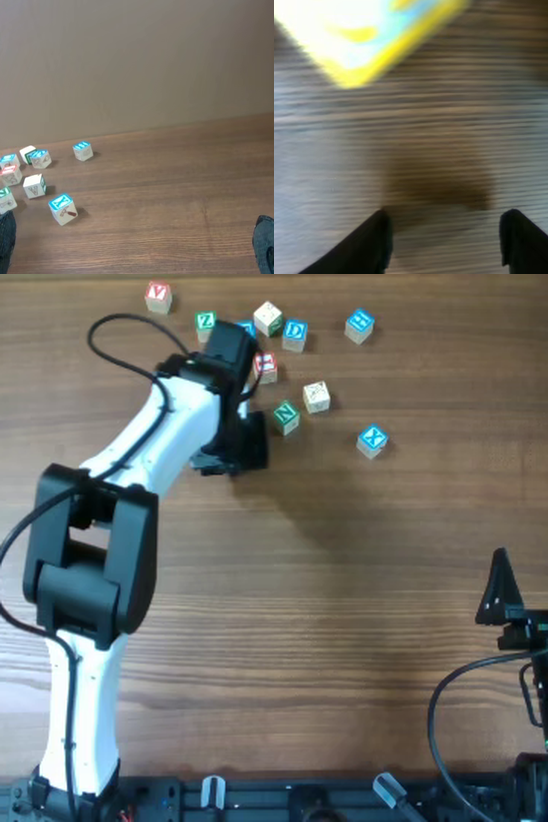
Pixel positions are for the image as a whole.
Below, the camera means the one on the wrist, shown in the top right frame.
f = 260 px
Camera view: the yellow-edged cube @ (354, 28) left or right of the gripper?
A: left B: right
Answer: A: left
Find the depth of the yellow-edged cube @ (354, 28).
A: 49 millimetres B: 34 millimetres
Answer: A: 49 millimetres
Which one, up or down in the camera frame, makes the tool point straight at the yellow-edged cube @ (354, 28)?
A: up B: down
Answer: A: up
